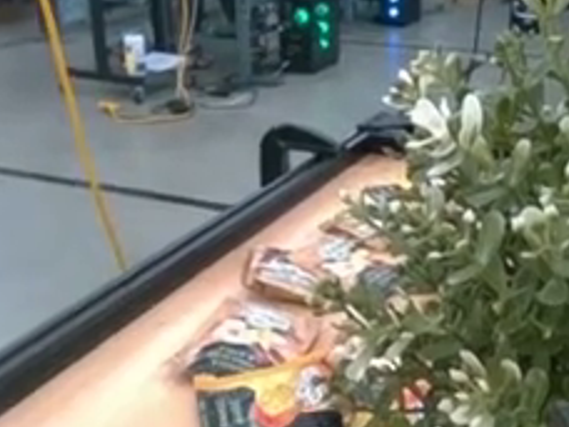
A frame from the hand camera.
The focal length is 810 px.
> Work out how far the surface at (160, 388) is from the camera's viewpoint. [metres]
0.427 metres
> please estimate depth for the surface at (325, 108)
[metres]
4.097 metres
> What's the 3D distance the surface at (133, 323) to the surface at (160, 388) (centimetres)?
8.0 centimetres
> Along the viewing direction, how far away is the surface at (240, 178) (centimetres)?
316.0 centimetres
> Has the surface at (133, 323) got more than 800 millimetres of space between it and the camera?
no
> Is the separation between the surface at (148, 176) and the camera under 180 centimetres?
no
